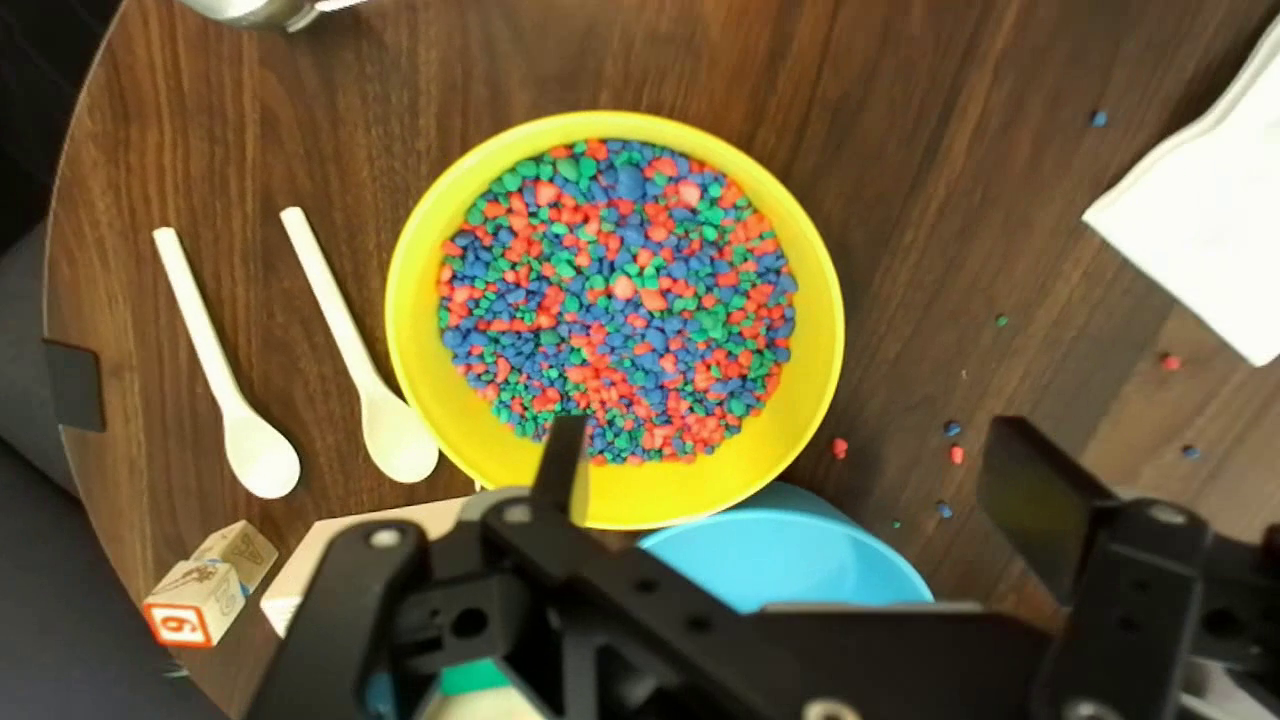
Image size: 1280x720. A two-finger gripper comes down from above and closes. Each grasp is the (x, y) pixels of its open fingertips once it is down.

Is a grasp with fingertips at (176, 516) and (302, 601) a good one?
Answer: No

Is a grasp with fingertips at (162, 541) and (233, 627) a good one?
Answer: Yes

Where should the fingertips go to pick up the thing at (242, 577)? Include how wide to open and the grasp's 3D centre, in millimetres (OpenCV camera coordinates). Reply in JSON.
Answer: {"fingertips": [[154, 556], [261, 615]], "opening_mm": 61, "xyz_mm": [-230, 118, 387]}

